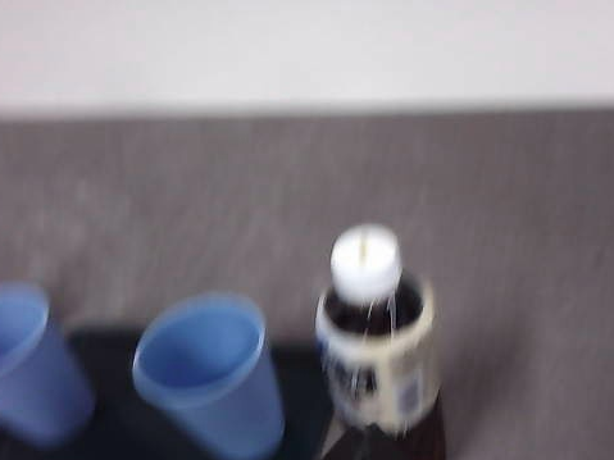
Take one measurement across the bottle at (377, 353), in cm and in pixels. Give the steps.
True size ≈ 5.9 cm
Opposite edges: (322, 358), (433, 350)
Size in the image = sqrt((433 - 322)^2 + (358 - 350)^2) = 111 px
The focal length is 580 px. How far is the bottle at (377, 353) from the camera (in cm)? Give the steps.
Distance from the camera = focal length * true size / size in the image = 580 * 5.9 / 111 = 30.8 cm
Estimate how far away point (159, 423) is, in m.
0.453
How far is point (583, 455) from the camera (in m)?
0.398
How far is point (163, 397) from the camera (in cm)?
33.9
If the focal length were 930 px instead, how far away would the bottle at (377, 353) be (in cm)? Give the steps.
Distance from the camera = focal length * true size / size in the image = 930 * 5.9 / 111 = 49.4 cm
